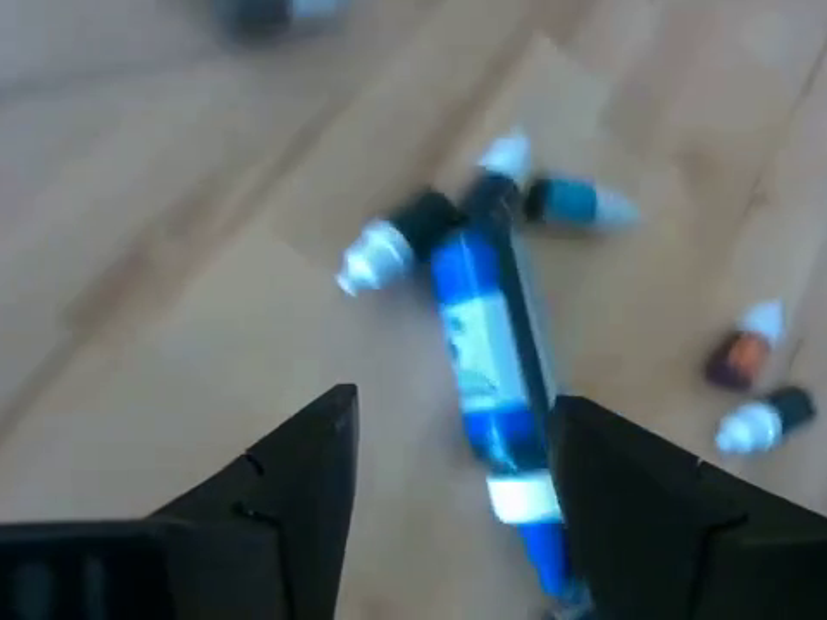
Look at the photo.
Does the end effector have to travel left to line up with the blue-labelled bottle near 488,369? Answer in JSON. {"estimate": false}
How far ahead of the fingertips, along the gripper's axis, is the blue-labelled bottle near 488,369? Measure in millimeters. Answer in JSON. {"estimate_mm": 64}
